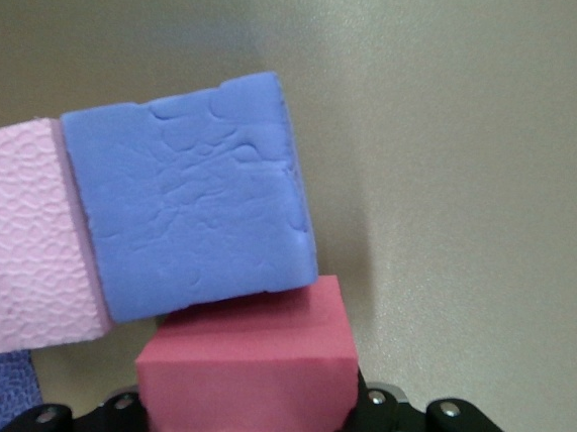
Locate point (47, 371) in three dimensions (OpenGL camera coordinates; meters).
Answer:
(-0.107, -0.069, -0.172)

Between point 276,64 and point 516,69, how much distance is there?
0.096m

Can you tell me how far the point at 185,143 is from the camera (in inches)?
4.15

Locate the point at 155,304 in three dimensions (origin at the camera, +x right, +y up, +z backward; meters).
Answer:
(-0.038, -0.025, -0.110)

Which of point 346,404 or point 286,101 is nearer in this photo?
point 346,404

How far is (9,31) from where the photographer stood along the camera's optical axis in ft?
0.516

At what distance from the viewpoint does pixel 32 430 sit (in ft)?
0.331

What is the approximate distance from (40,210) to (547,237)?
0.599 feet

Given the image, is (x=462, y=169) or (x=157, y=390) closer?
(x=157, y=390)

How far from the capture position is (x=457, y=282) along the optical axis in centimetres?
16.3

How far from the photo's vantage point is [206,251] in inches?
4.20

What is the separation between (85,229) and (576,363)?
19.7 cm

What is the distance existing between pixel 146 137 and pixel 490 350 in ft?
0.524

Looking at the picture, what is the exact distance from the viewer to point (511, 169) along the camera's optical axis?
0.518 ft

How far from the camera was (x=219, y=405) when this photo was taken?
4.07 inches

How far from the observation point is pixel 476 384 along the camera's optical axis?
0.550ft

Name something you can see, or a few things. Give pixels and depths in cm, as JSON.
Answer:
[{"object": "purple block", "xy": [190, 215], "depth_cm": 10.7}, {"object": "pink block", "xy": [13, 245], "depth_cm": 10.5}, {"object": "red block", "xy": [247, 376], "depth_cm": 10.2}]
